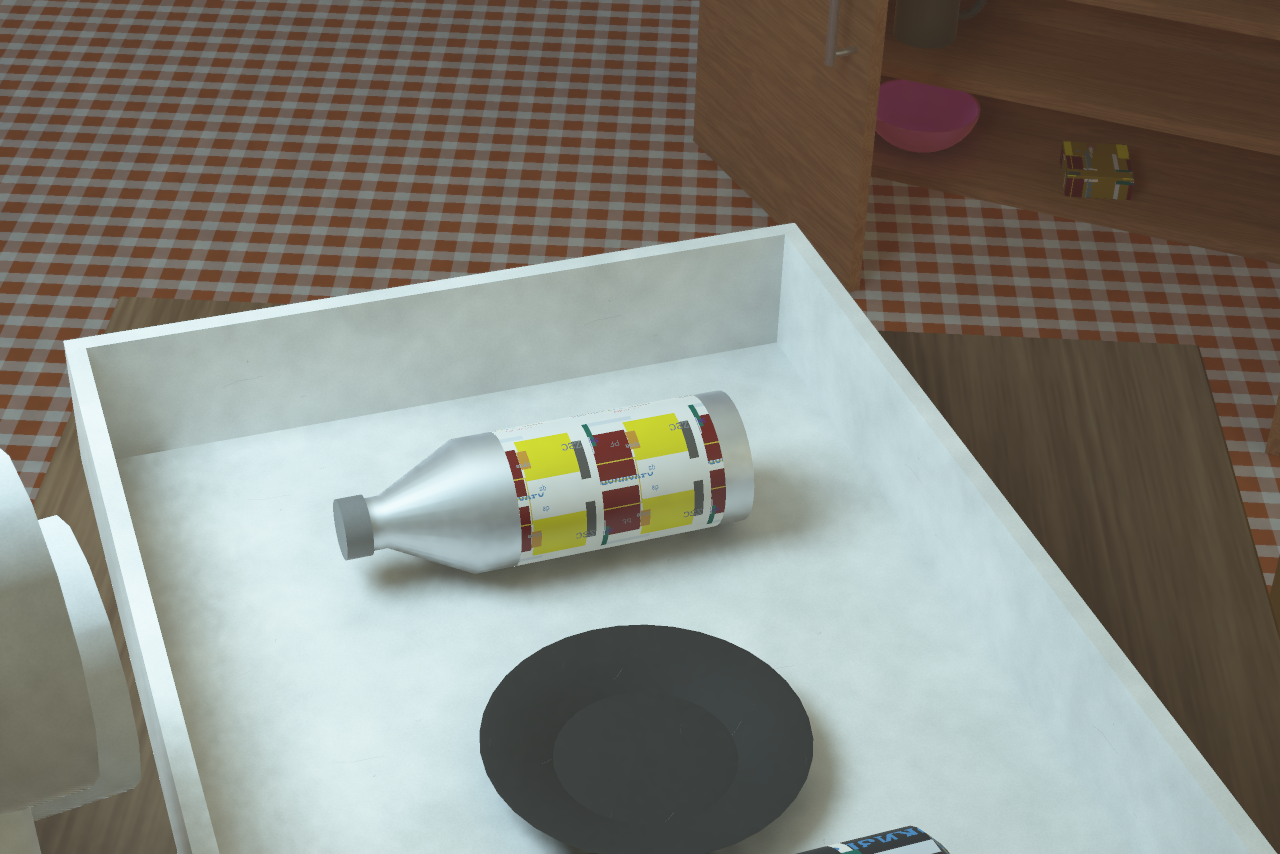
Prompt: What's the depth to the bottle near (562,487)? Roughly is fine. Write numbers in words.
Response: One hundred eight centimetres.

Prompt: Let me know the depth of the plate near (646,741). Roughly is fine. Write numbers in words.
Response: One hundred one centimetres.

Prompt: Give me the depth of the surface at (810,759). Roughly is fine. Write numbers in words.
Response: Ninety-nine centimetres.

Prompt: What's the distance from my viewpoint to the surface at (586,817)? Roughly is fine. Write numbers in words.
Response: Ninety-seven centimetres.

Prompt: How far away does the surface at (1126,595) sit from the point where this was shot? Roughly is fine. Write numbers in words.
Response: One hundred twelve centimetres.

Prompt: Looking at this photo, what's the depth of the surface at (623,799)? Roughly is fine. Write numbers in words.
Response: Ninety-nine centimetres.

